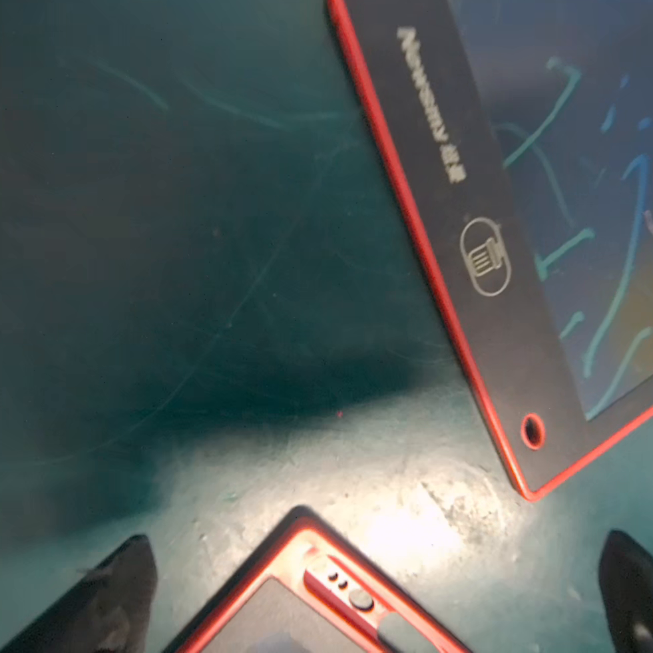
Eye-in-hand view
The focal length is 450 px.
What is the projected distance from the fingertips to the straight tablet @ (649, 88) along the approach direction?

Approximately 0.081 metres.

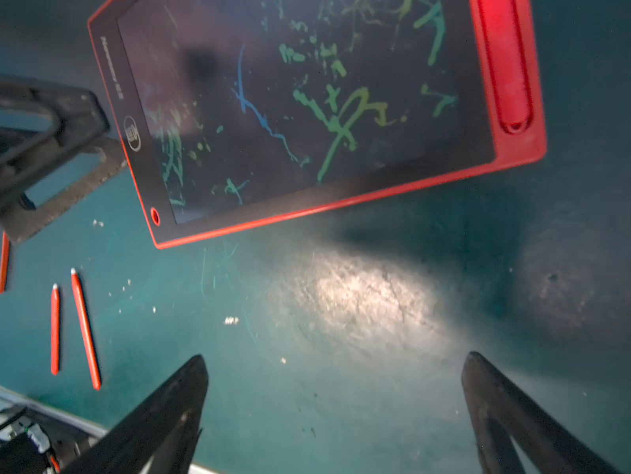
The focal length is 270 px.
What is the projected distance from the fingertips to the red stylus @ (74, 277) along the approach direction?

Approximately 0.132 metres.

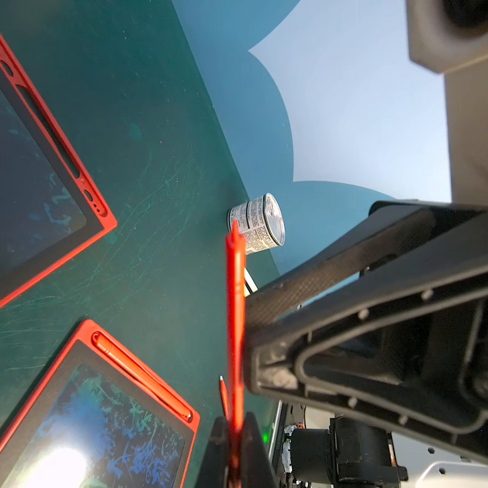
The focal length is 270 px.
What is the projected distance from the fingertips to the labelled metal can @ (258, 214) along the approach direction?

Approximately 0.291 metres.

